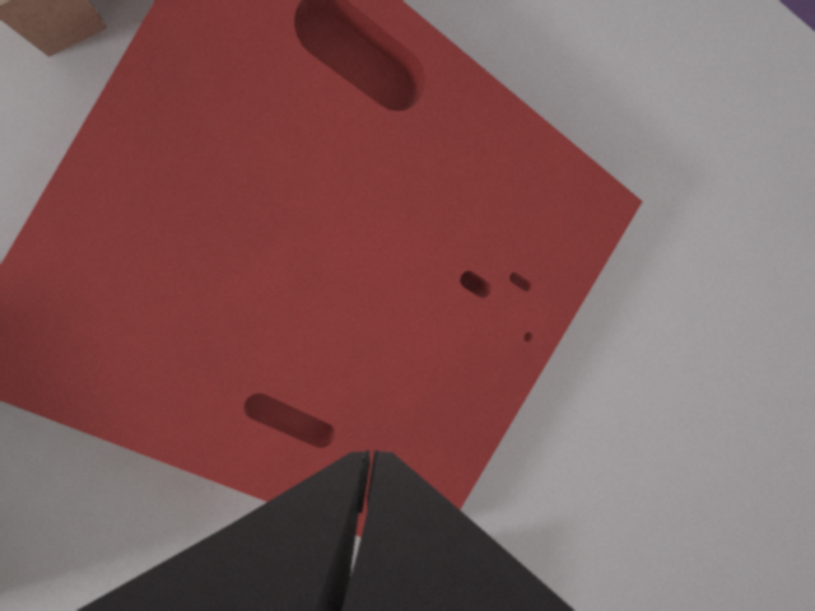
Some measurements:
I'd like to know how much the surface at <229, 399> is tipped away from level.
About 0 degrees.
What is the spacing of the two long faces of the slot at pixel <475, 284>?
About 0.8 cm.
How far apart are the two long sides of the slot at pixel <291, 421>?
About 1.1 cm.
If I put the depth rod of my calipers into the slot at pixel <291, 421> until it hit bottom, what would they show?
About 1.0 cm.
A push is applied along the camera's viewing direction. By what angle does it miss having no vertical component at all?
About 69 degrees.
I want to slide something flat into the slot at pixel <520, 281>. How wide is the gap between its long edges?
About 0.5 cm.
